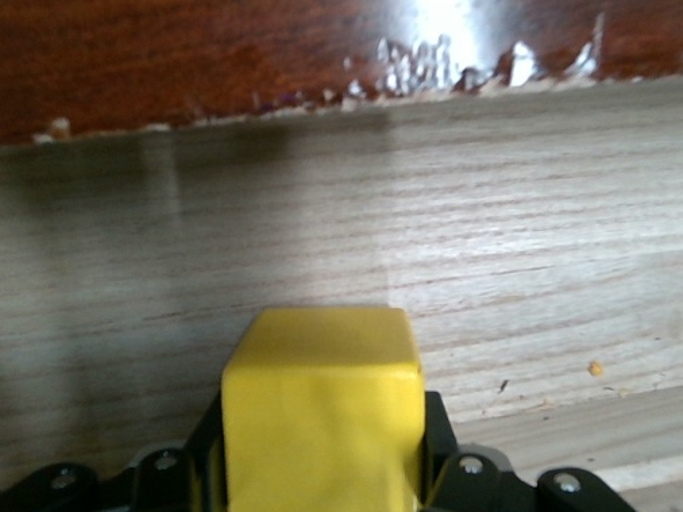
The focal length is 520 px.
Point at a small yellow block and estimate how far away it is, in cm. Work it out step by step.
Location: (324, 382)
Edge pixels: (223, 428), (423, 428)
Size in the image = 423 - 223 = 200 px
Physical size ≈ 4.9 cm
Depth = focal length * physical size / size in the image = 520 * 4.9 / 200 = 12.7 cm
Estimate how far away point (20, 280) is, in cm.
16.3
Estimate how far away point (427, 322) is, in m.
0.181
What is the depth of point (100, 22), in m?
0.081
